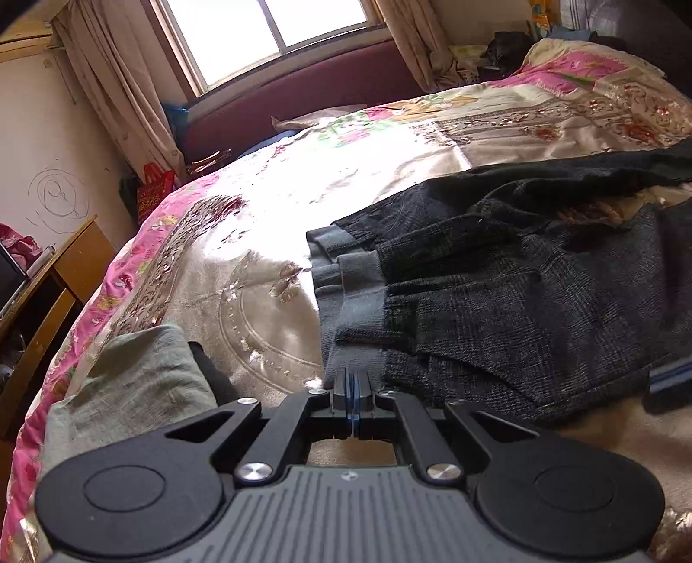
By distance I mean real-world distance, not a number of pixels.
The segment joining point (148, 189) and point (568, 363) has a length of 239.9 cm.
The camera sees point (568, 363) at a depth of 17.4 cm.
The distance between the lens and point (472, 123) is 62.2 cm.
From the lens, point (148, 189) is about 183.1 cm away.
The distance from the camera to point (507, 56) is 106.3 cm.
Between point (456, 54) and point (172, 357), the one that lies farther from the camera is point (456, 54).
Between point (456, 54) and point (610, 288), the distance is 214.2 cm.
Relative to the camera, point (610, 288) sits at a depth of 20.7 cm.
